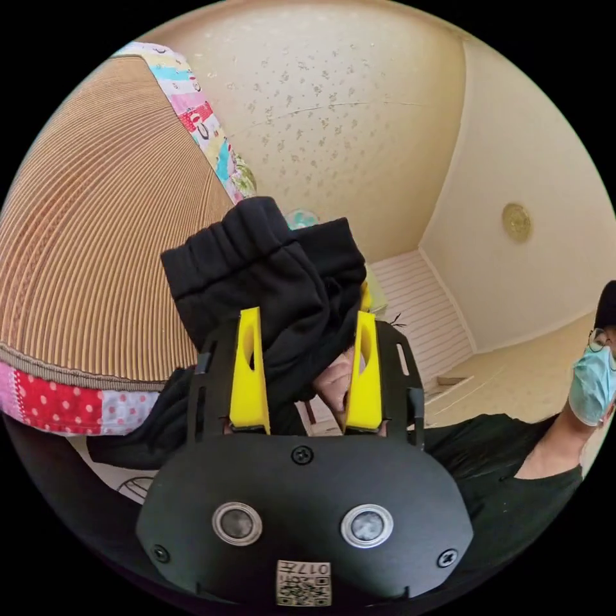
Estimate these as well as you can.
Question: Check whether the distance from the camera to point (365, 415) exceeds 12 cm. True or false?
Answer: False

